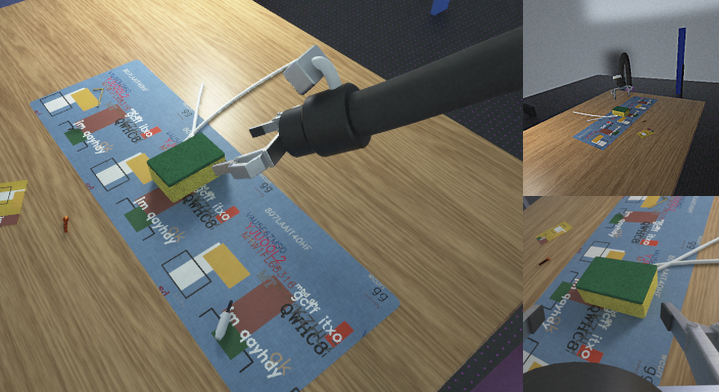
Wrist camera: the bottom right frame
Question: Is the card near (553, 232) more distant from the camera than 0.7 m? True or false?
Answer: False

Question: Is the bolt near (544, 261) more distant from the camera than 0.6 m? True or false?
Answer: False

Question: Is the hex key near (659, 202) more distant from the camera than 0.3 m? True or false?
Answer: True

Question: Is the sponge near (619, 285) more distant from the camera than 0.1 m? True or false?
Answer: True

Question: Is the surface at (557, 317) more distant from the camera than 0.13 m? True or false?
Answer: True

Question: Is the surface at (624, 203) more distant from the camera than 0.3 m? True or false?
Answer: True

